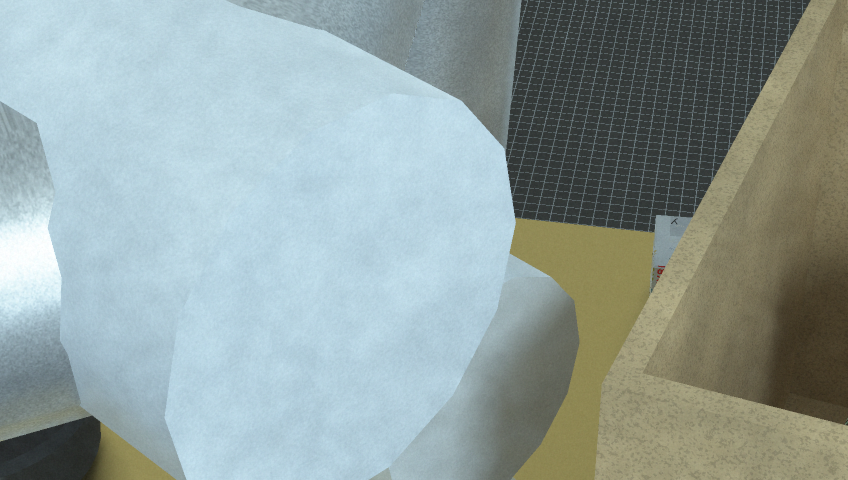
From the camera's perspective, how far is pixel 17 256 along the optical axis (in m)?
0.388

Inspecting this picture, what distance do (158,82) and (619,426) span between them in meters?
0.228

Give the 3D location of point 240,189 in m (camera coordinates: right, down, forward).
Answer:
(-0.034, -0.009, 0.367)

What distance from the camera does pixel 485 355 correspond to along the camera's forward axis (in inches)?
26.84

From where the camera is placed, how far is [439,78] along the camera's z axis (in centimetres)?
63.2

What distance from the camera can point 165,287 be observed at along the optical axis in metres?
0.369

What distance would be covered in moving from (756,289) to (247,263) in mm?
399

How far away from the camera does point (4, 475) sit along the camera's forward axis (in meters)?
0.812

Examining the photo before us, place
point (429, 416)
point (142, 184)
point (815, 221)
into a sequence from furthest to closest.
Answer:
point (815, 221), point (429, 416), point (142, 184)

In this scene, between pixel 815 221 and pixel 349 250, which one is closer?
pixel 349 250

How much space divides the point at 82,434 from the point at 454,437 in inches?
8.71

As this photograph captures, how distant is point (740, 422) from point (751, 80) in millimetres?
2255

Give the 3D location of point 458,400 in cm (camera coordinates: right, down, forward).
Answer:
(1.2, 5.6, 68.1)

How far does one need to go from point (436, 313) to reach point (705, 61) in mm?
2426

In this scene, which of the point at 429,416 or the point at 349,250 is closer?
the point at 349,250

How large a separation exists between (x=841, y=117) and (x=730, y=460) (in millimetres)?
296

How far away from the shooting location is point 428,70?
0.628m

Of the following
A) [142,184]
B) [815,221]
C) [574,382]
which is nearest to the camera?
[142,184]

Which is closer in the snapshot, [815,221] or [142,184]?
[142,184]

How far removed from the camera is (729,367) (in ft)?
2.361

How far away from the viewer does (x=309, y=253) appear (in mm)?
385

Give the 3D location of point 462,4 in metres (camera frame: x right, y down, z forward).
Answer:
(0.012, -0.075, 0.620)

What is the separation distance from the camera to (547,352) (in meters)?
0.710
